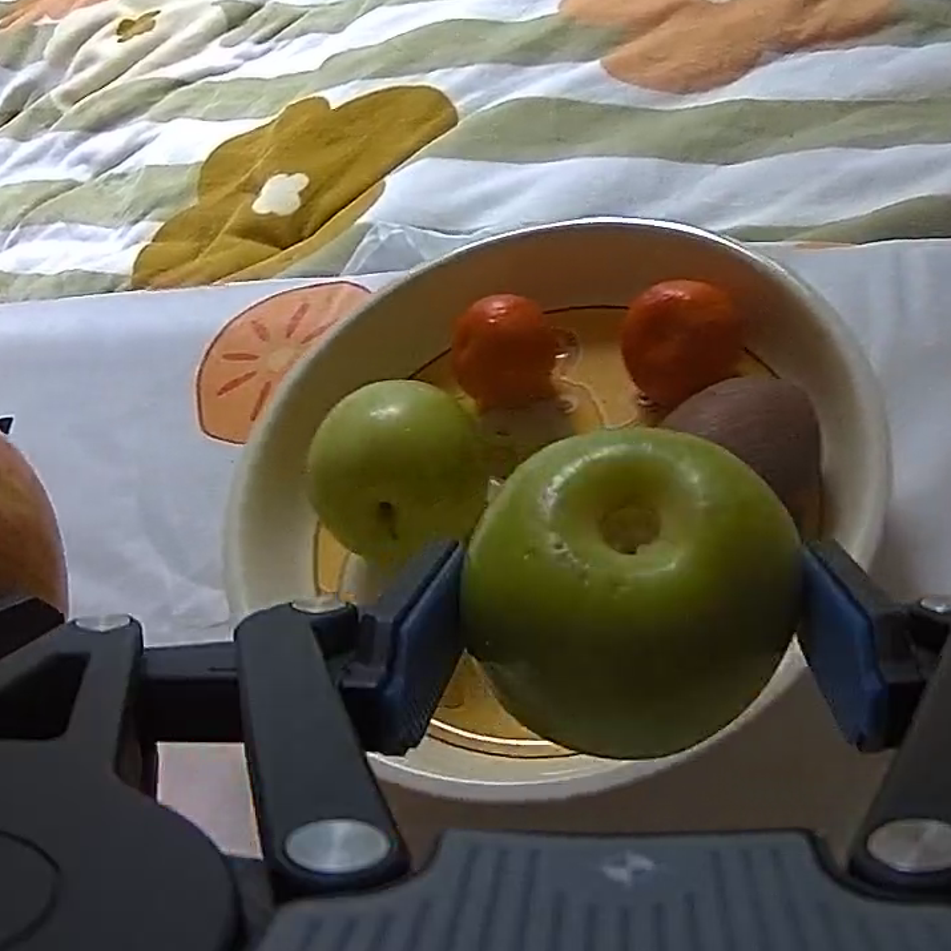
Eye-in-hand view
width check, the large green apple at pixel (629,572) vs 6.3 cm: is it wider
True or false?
false

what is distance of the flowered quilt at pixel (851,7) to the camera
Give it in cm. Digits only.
78.9

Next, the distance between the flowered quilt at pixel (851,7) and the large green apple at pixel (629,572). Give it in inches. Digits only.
29.9

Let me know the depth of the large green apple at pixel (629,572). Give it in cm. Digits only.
11.8

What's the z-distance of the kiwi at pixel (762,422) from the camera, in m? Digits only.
0.272

